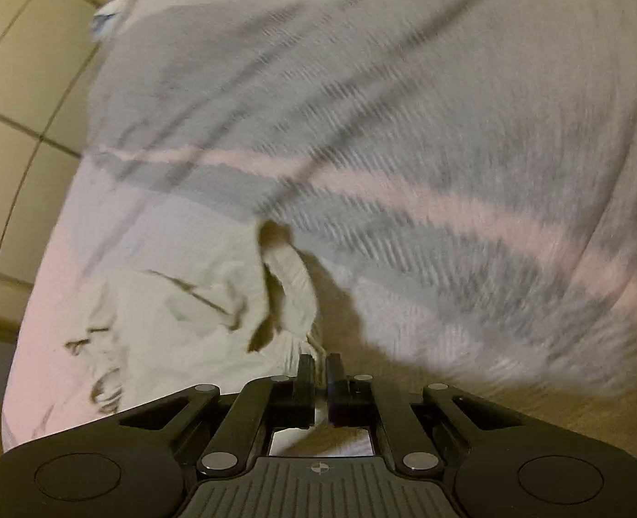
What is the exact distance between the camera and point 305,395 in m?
0.09

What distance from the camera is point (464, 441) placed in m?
0.06

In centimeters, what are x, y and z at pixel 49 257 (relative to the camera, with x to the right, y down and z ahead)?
(-87.4, -2.6, 87.5)

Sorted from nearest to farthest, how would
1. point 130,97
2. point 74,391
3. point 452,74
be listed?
point 452,74
point 74,391
point 130,97

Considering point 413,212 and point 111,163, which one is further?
point 111,163

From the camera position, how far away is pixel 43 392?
0.62 meters

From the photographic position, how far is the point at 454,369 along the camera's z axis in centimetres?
16.5

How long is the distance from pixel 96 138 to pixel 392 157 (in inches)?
35.83

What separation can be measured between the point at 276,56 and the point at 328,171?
0.754 feet

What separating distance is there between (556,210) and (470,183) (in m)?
0.06

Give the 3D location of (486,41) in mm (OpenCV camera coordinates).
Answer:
(132, -175, 210)

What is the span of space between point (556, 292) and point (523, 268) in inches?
0.91

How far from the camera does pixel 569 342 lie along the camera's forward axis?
0.14m

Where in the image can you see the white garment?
(192, 311)

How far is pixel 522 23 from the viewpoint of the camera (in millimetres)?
192

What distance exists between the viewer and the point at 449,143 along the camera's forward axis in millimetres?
210

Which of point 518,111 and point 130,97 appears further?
point 130,97

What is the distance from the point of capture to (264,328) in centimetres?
21.7
